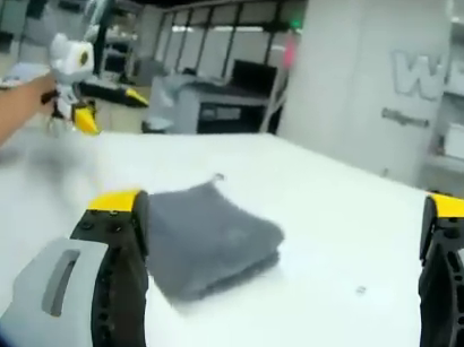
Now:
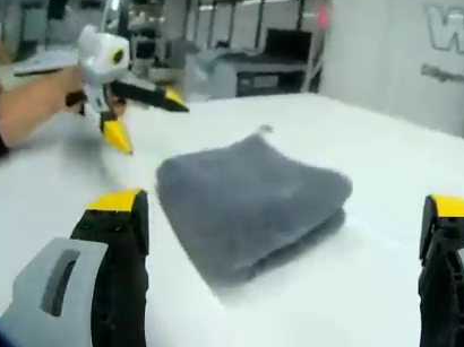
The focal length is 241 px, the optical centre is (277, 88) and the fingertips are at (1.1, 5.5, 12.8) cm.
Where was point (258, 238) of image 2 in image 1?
[208, 267]
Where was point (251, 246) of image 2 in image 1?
[203, 273]
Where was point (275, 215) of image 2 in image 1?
[222, 250]
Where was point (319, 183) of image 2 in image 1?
[257, 230]
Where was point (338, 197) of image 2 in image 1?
[273, 242]
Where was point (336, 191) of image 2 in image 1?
[271, 237]
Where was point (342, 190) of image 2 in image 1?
[276, 237]
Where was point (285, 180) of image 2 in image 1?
[230, 223]
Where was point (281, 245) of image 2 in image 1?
[226, 275]
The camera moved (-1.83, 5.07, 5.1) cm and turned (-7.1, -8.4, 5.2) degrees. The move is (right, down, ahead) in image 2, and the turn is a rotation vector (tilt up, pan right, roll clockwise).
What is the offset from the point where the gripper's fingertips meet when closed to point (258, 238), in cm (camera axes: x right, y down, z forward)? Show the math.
Match in image 1: (208, 267)
Lens distortion: too large to triangulate
Depth ≈ 17.4 cm
Right of the camera ≈ -1.7 cm
Down from the camera ≈ 12.7 cm
From the fingertips = (right, down, depth) - fingertips = (-1.7, 12.7, 17.4) - (1.1, 5.5, 12.8) = (-2.8, 7.2, 4.6) cm
Between the fingers? no
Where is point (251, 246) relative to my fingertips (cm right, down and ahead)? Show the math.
Match in image 1: (203, 273)
Lens distortion: too large to triangulate
Depth ≈ 16.7 cm
Right of the camera ≈ -2.2 cm
Down from the camera ≈ 13.1 cm
From the fingertips = (right, down, depth) - fingertips = (-2.2, 13.1, 16.7) - (1.1, 5.5, 12.8) = (-3.3, 7.6, 3.9) cm
Between the fingers? no
